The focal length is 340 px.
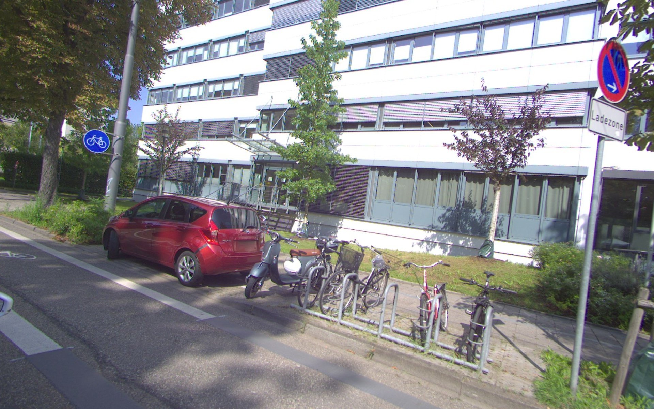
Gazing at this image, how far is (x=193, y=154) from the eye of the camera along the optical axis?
2415 centimetres

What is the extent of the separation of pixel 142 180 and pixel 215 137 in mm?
9681

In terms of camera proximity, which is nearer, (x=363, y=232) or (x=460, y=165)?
(x=460, y=165)

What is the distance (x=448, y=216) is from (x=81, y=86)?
47.5ft

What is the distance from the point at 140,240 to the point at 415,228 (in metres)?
11.5

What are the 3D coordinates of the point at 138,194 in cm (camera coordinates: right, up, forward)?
(-1727, 167, 3048)

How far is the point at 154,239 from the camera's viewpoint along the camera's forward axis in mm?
6422

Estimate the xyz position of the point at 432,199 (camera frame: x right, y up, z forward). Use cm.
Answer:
(471, 63, 1520)

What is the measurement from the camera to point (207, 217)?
234 inches

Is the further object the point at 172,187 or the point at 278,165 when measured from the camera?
the point at 172,187

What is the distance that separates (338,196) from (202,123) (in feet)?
49.1

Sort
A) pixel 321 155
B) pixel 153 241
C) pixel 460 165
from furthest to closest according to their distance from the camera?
pixel 460 165
pixel 321 155
pixel 153 241

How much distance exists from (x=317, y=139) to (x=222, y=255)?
922cm

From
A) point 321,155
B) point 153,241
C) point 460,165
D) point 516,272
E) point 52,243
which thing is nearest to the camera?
point 153,241

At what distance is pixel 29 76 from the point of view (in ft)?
37.4

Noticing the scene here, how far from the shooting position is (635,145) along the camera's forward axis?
4.10m

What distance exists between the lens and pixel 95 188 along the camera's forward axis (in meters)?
32.8

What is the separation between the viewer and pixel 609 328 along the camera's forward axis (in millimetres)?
6592

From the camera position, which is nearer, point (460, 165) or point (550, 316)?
point (550, 316)

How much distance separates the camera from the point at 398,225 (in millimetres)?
15630

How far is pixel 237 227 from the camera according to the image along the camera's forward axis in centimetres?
612

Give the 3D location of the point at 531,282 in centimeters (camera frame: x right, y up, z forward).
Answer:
(520, -169, 859)

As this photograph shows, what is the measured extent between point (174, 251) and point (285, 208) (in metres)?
13.3
